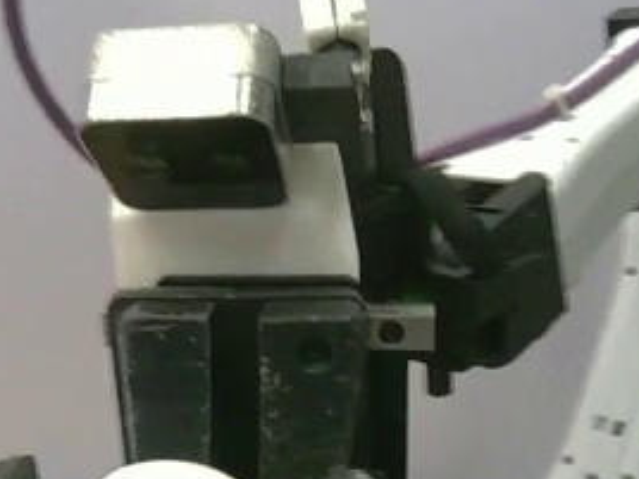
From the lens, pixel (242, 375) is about 21.2 centimeters away.
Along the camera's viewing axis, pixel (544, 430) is 80.3 centimeters out.
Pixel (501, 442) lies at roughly 80.8 centimeters from the camera.
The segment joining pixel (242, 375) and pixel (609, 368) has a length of 34.1 centimeters.
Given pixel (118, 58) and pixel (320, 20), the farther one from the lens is pixel (320, 20).
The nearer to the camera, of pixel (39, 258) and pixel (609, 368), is pixel (609, 368).
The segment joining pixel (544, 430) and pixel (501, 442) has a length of 3.7 centimeters.
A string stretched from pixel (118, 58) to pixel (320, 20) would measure 5.7 centimeters.
